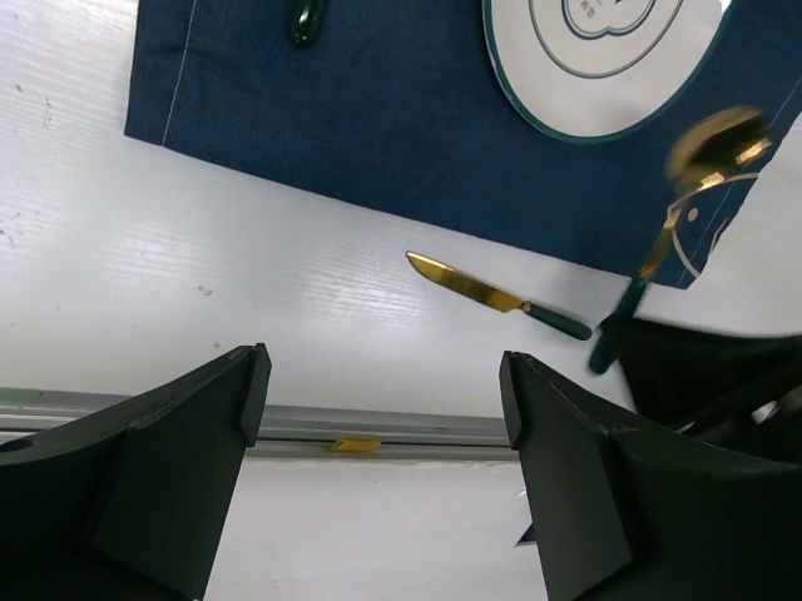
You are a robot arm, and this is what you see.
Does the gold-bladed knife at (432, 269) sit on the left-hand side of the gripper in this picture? No.
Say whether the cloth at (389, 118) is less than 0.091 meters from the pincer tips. No.
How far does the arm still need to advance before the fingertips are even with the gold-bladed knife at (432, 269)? That'd be 6.3 inches.
